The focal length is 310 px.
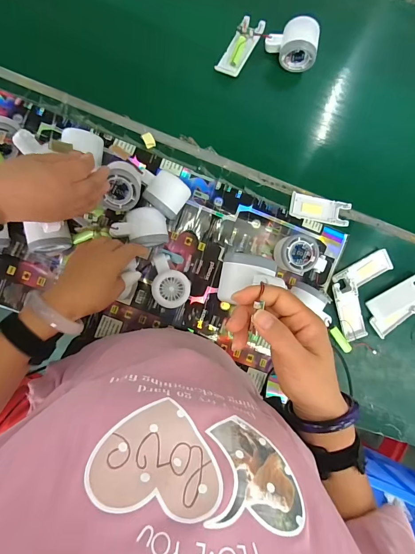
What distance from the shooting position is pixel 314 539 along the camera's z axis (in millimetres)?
183

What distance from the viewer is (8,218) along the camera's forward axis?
336mm

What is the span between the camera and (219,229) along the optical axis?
20.70 inches

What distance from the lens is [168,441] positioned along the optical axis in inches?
7.88

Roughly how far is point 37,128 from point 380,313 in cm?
64.4

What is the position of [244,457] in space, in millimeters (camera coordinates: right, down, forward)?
(25, 118, 205)

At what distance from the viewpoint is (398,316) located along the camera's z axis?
0.552 metres

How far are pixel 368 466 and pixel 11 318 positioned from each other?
840 millimetres

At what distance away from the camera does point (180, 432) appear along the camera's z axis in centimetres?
20.7

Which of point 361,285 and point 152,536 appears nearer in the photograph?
point 152,536

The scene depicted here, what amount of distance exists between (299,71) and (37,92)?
437 millimetres

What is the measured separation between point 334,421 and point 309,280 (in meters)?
0.297

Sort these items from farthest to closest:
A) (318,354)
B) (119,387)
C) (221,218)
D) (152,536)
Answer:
(221,218), (318,354), (119,387), (152,536)

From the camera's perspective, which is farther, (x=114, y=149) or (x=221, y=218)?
(x=221, y=218)

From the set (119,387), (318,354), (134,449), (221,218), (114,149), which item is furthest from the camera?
(221,218)

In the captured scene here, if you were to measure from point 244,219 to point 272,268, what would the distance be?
203 mm

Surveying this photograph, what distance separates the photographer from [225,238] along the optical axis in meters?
0.528

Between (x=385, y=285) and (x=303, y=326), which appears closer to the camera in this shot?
(x=303, y=326)

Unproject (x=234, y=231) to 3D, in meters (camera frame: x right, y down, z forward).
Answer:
(0.046, -0.077, 0.529)

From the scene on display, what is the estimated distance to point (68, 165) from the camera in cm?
34.0

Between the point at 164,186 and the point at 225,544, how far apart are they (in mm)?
420

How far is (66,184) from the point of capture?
1.114ft

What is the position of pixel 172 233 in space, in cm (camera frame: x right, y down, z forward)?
(-5.8, -7.3, 52.0)
